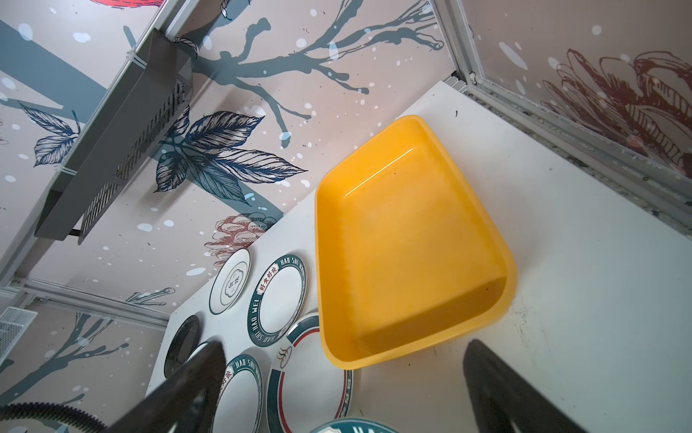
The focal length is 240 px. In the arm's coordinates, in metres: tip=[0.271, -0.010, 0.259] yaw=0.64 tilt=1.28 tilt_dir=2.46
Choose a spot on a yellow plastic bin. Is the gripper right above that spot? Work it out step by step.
Yellow plastic bin: pixel (416, 269)
Going straight down, the gripper lands at: (496, 405)
Gap right in the picture ~ -0.048 m
Gap up in the picture ~ 0.154 m
Picture right, in the arm's axes = (cos(yaw), sin(yaw)) = (cos(0.64), sin(0.64)) = (0.802, 0.597)
Picture up, in the arm's axes = (-sin(yaw), cos(yaw)) = (-0.597, 0.802)
Move = gap right * picture right + gap up * picture up = -0.048 * (0.802, 0.597) + 0.154 * (-0.597, 0.802) = (-0.130, 0.095) m
New position = tip + move = (0.271, -0.010) + (-0.130, 0.095) = (0.141, 0.085) m
Distance to move = sqrt((-0.130)**2 + 0.095**2) = 0.161 m
Lined up (within 0.02 m)? 0.161 >= 0.02, so no
